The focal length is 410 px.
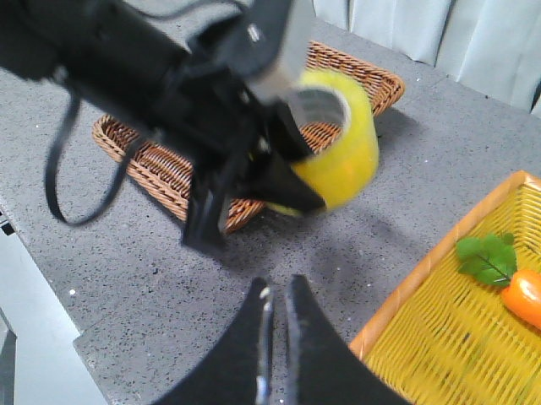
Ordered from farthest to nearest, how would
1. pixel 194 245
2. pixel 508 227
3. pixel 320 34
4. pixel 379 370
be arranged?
pixel 320 34, pixel 508 227, pixel 379 370, pixel 194 245

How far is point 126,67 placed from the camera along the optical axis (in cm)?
20.2

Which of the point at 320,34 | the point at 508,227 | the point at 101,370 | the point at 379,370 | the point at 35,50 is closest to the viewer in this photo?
the point at 35,50

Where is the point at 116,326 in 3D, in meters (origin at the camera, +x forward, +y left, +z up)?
(0.392, 0.148, -0.125)

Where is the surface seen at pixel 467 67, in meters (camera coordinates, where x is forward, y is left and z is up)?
(0.617, -0.287, 0.186)

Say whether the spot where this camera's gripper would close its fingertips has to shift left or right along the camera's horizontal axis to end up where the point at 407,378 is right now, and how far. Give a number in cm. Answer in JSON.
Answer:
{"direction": "right", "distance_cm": 10.8}

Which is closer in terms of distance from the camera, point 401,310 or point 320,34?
point 401,310

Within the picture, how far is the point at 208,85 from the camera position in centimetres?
21.8

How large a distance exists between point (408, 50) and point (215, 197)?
58.0 centimetres

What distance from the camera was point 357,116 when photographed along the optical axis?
0.945 feet

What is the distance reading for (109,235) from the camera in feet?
1.52

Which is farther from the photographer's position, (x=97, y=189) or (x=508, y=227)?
(x=97, y=189)

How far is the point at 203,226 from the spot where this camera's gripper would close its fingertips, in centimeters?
11.5

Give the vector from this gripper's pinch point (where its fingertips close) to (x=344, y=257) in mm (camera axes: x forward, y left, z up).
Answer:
(317, -74, -35)

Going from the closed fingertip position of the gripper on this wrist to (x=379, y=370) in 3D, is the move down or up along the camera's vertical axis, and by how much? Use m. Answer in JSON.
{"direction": "down", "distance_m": 0.103}

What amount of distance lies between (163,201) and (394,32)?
1.637 ft

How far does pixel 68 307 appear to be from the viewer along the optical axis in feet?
1.34

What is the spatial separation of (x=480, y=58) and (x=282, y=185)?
479 mm

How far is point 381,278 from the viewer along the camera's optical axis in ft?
1.37

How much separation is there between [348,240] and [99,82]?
316 millimetres

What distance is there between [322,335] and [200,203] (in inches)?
6.46

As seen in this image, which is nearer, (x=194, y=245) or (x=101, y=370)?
(x=194, y=245)

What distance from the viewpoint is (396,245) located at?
44.4cm

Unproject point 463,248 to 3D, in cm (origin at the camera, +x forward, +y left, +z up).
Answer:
(36.6, -16.7, -4.8)

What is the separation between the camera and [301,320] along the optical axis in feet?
0.28

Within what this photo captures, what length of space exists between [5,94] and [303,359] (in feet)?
2.47

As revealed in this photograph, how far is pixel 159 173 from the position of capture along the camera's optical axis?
0.51 metres
